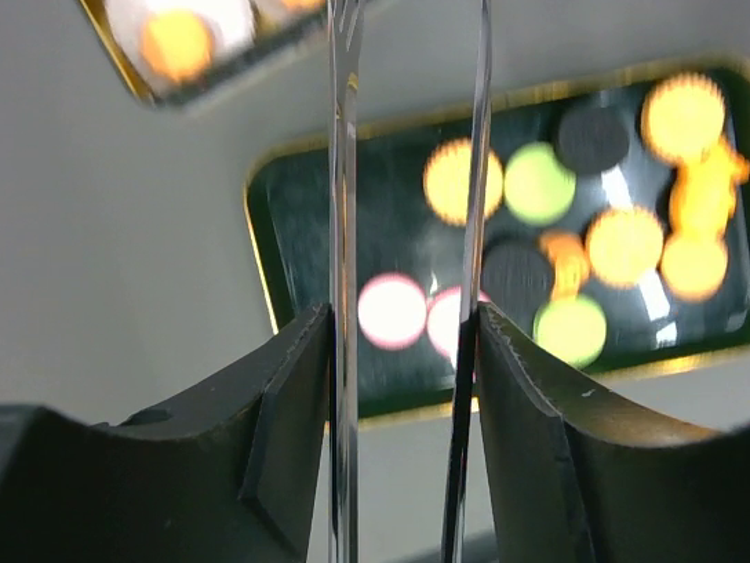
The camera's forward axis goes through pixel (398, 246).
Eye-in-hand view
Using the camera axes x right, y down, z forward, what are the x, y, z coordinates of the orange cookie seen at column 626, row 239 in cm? (14.1, -0.4, 33.2)
